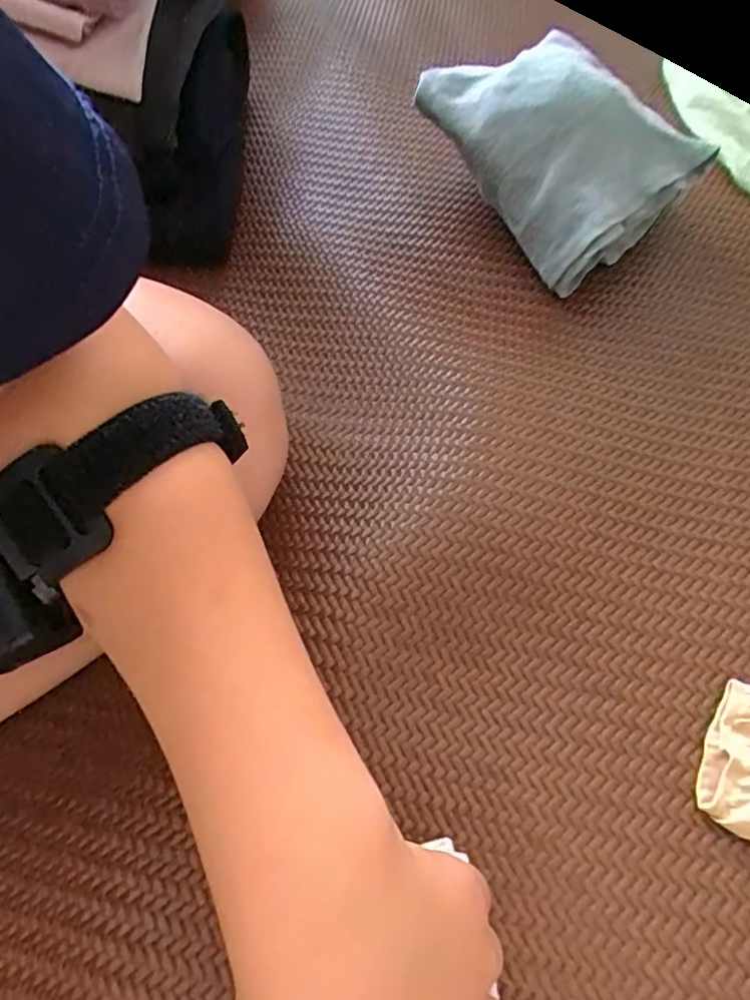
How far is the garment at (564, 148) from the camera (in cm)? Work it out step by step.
Edge pixels: (424, 71), (579, 285)
True span: about 17.9 cm
Span in pixels = sqrt((579 - 424)^2 + (285 - 71)^2) = 264 px
Focal length: about 580 px
Distance from the camera = focal length * true span / span in pixels = 580 * 17.9 / 264 = 39.3 cm
